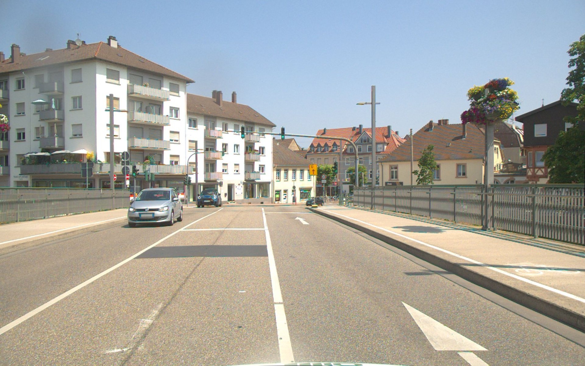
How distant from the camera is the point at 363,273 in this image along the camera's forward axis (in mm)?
8520

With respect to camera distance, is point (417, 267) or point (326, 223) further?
point (326, 223)

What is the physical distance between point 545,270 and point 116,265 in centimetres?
764

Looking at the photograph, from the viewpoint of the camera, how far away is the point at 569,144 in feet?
113

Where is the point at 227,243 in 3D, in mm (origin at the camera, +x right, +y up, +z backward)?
(-1794, -1569, -12707)

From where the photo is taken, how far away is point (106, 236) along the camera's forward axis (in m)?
15.3

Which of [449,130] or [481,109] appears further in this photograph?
[449,130]

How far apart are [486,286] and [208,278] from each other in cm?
436

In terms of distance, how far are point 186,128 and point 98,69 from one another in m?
14.1

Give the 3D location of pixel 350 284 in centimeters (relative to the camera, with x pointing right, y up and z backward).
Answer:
(82, -154, -760)

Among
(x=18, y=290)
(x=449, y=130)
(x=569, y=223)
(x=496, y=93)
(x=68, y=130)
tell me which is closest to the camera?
(x=18, y=290)

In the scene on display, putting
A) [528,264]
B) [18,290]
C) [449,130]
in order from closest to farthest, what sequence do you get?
1. [18,290]
2. [528,264]
3. [449,130]

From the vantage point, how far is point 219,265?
921cm

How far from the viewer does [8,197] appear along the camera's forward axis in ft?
59.7

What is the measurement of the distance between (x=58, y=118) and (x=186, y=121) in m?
15.2

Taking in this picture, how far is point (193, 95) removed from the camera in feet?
241

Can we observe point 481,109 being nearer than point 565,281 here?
No

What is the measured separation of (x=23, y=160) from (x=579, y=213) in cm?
5777

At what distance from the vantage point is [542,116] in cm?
5479

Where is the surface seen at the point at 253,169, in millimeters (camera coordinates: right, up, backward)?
(-6867, 1562, -78170)

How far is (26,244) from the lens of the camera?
12644mm

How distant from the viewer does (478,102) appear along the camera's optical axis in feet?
49.0

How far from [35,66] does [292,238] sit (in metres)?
51.6
